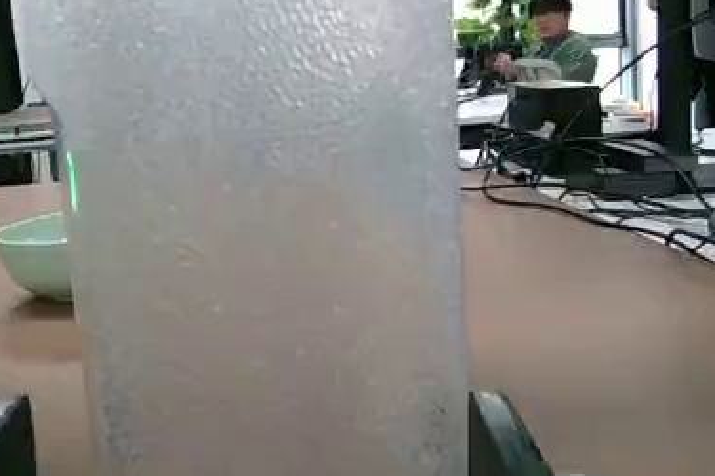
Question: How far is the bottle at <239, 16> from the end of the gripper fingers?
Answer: 3.3 inches.

